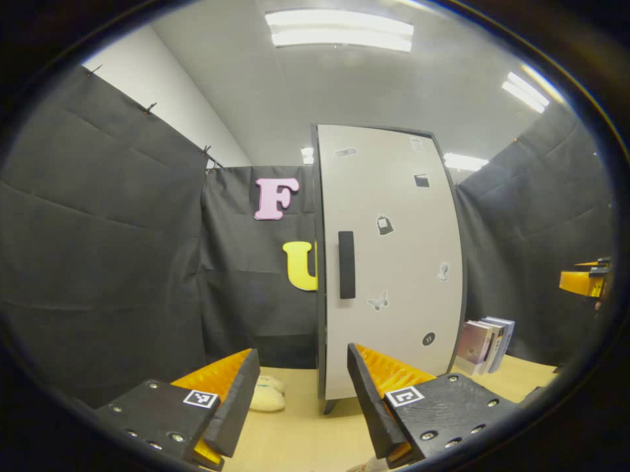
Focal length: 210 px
Input: Estimate the distance from the camera to the spot at pixel (392,160). (Unit: meters) Leave out the unit.
Output: 0.57
Input: If I'm looking through this camera, how far away is the spot at pixel (254,94), in meters? Leave out the unit.
Output: 2.09
Input: Who's closer to the camera, the spot at pixel (360,302) or the spot at pixel (220,333)?
Output: spot at pixel (360,302)
